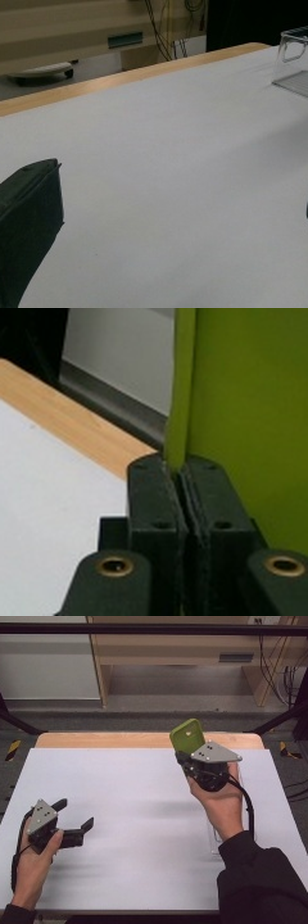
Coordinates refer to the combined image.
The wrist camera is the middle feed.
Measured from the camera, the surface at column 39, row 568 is 337 mm away.
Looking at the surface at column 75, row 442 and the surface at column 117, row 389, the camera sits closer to the surface at column 75, row 442.
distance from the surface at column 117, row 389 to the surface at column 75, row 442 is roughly 1269 mm
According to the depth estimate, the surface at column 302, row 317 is 99 mm from the camera.
